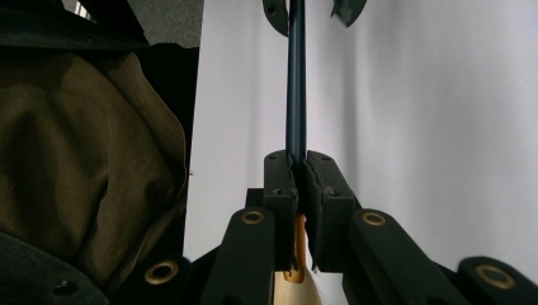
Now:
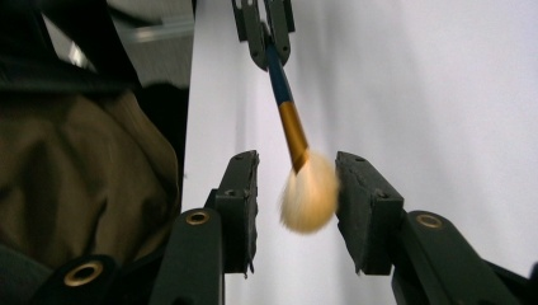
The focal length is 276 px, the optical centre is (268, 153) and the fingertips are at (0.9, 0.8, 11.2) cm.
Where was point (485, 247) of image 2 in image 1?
out of view
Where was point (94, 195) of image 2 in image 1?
[92, 174]
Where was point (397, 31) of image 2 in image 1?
out of view
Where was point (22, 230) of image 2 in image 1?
[13, 212]
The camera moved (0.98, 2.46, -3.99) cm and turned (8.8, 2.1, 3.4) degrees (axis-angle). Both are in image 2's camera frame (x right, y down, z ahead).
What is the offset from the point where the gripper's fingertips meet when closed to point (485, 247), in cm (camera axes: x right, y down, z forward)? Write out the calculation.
Same point in image 1: out of view, so can't triangulate
Depth by eye ≈ 17.7 cm
Right of the camera ≈ 14.1 cm
Down from the camera ≈ 6.1 cm
Offset = (right, down, depth) - fingertips = (14.1, 6.1, 17.7) - (0.9, 0.8, 11.2) = (13.2, 5.3, 6.5) cm
Would closing now pinch that exact spot? no
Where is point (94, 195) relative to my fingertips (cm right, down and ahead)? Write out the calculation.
Same point in image 1: (92, 174)
Lens distortion: small
With the camera's turn undone = (92, 174) rotated by (-8.8, -2.1, -3.4) degrees = (75, 230)
Disparity in y = 230 - 195 = 35 px
Pixels from centre = 230 - 153 = 77 px
Depth = (focal length · move down - pixels from centre · move ahead) / disparity = (276 · 2.46 - 77 · (-3.99)) / 35 = (678.96 - (-307.23)) / 35 = 986.19 / 35 = 28.2 cm
Right of the camera = (x - centre x) · depth / focal length = (94 - 268) · 28.2 / 276 = -17.8 cm
Down from the camera = (y - centre y) · depth / focal length = (195 - 153) · 28.2 / 276 = 4.3 cm
Offset = (right, down, depth) - fingertips = (-17.8, 4.3, 28.2) - (0.9, 0.8, 11.2) = (-18.7, 3.5, 17.0) cm
Would closing now pinch that exact spot? no
